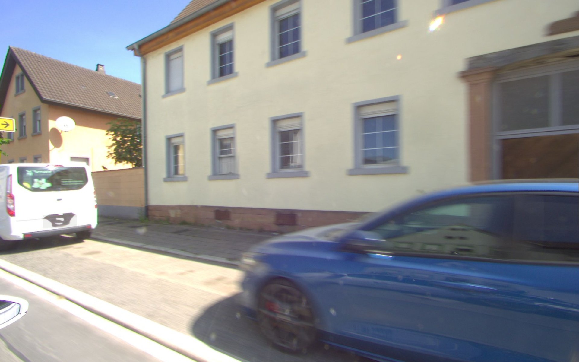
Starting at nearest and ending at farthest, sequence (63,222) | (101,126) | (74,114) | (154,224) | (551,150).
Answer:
(551,150), (63,222), (154,224), (74,114), (101,126)

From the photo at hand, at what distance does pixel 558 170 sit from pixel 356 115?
384 cm

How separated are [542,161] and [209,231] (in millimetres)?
7893

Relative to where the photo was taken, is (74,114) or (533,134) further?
(74,114)

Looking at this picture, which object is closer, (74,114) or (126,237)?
(126,237)

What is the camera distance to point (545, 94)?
533 centimetres

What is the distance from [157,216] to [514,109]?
11.2 m

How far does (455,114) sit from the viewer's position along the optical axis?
579 cm

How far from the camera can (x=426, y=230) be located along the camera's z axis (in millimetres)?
3241

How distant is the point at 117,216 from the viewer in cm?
1293

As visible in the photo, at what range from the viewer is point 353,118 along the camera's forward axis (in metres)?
6.91

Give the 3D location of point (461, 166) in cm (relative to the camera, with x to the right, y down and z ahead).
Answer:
(333, -38, 575)

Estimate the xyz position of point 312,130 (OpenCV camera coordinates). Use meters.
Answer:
(0.58, -1.38, 7.56)

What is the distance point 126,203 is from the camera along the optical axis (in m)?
12.6

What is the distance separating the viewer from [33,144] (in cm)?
1852

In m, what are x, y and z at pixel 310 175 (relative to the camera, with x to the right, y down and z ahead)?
(0.53, -0.27, 7.60)

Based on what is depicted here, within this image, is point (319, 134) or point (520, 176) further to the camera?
point (319, 134)

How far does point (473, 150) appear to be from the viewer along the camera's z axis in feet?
18.5

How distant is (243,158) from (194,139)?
236 cm

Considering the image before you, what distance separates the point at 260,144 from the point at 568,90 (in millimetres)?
6639

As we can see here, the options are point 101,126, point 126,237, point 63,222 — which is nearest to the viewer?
point 63,222

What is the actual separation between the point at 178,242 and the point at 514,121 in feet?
25.3

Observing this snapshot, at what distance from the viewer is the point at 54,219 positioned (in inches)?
277
